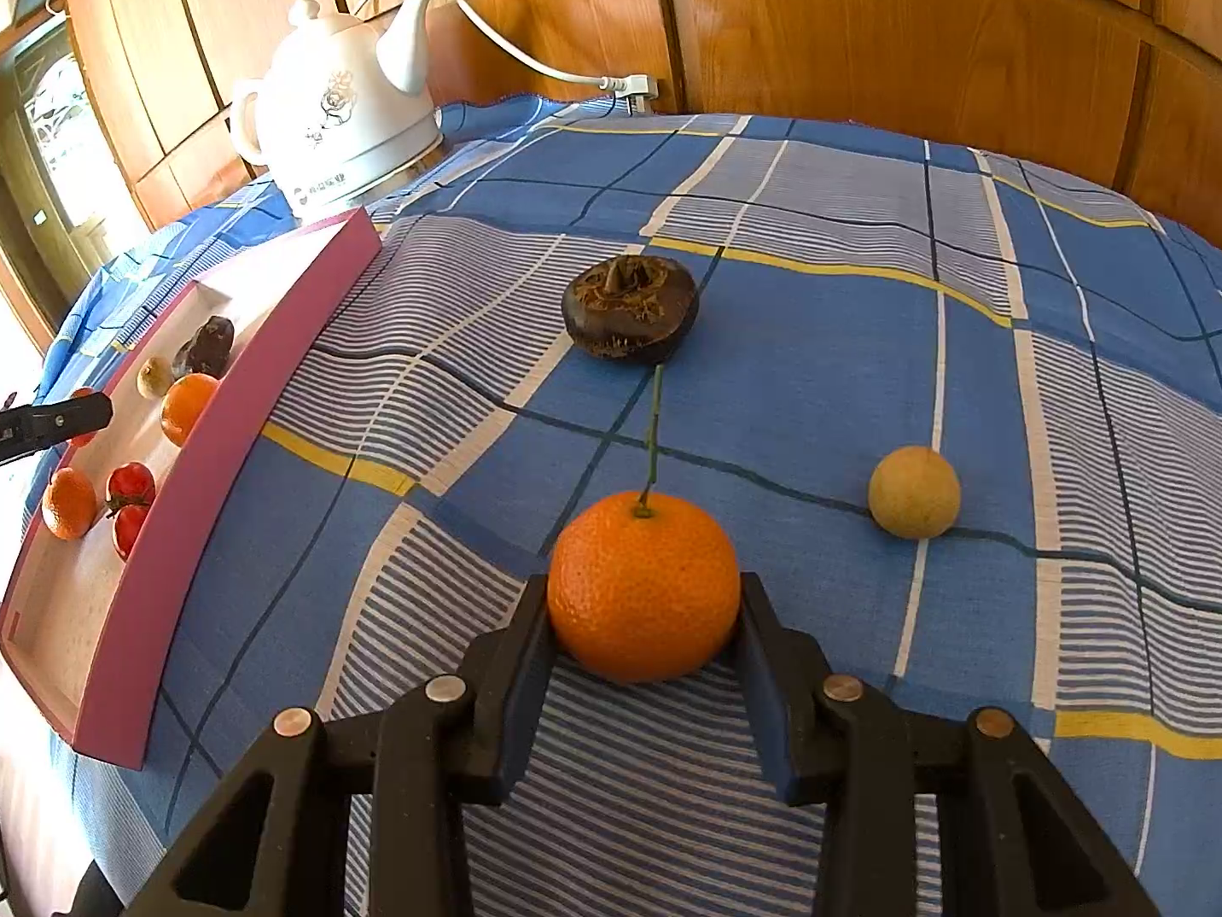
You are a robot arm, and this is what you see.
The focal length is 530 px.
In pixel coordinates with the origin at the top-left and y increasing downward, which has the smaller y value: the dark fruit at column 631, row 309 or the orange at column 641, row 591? the dark fruit
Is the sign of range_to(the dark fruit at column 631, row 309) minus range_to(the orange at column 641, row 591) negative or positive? positive
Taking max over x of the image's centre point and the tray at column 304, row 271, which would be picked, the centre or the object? the centre
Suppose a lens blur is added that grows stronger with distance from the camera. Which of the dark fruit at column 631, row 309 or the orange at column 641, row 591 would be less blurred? the orange
